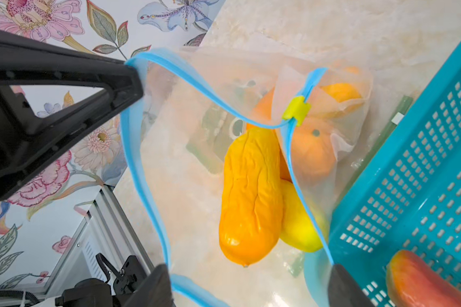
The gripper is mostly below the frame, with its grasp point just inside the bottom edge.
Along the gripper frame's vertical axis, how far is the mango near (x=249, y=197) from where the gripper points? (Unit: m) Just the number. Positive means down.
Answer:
0.062
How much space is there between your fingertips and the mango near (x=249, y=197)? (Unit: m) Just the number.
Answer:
0.134
